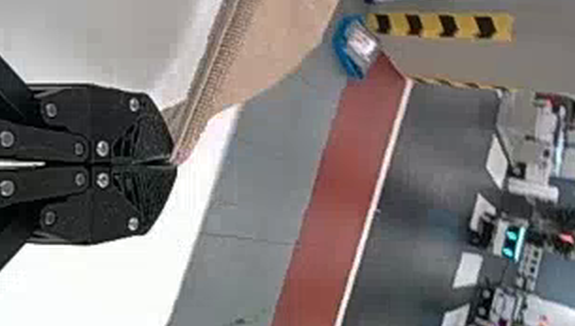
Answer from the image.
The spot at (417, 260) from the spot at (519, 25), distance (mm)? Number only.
2871

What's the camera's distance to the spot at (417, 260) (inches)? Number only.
165.7

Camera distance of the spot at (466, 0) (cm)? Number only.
204.4

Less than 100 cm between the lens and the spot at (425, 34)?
no

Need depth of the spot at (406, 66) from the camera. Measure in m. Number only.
2.756

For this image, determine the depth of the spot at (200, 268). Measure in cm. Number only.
174.4

